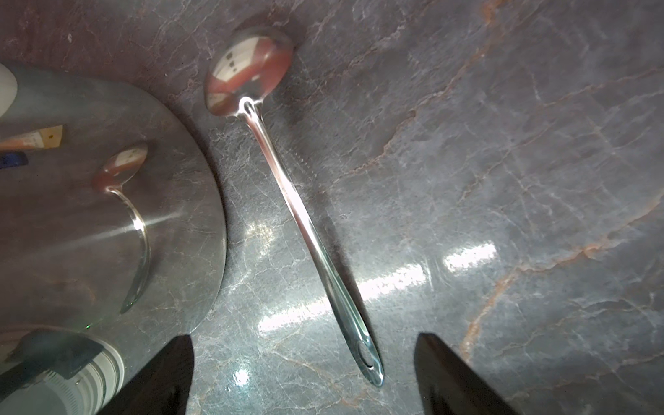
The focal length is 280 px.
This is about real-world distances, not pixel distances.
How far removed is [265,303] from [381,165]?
0.148m

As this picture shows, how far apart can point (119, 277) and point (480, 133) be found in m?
0.222

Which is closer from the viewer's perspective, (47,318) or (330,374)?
(47,318)

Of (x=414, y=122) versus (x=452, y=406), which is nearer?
(x=452, y=406)

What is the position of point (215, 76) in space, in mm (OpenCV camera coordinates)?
(-79, -83, 179)

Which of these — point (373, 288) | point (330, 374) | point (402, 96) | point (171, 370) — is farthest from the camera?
point (330, 374)

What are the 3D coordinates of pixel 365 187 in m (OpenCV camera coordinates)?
(0.023, -0.014, 0.211)

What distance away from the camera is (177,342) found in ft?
0.276

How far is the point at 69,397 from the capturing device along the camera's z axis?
112 millimetres

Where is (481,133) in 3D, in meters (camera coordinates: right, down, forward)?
(0.094, -0.045, 0.191)

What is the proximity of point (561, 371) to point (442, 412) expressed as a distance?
0.180 metres

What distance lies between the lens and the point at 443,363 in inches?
3.44

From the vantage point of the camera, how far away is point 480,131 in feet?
0.624

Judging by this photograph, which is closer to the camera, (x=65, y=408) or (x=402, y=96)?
(x=65, y=408)

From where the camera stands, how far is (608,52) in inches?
6.73

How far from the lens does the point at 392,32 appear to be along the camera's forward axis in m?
0.186

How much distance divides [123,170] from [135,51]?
0.462 ft

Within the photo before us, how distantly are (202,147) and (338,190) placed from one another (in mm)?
121

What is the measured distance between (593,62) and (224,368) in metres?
0.350

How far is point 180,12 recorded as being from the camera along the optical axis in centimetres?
20.7

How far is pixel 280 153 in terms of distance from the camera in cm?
21.7

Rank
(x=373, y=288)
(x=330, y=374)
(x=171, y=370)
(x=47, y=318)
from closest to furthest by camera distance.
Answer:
(x=171, y=370) < (x=47, y=318) < (x=373, y=288) < (x=330, y=374)

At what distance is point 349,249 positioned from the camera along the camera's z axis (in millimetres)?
223
